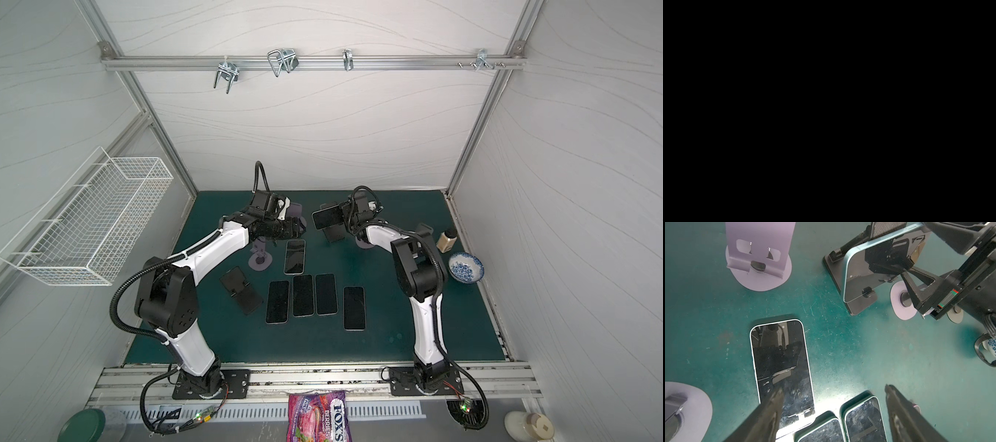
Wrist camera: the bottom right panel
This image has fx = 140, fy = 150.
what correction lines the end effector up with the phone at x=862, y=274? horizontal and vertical 3.6 centimeters right, 4.9 centimeters up
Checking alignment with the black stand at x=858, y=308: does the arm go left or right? right
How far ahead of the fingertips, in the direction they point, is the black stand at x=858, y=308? 18.2 centimeters
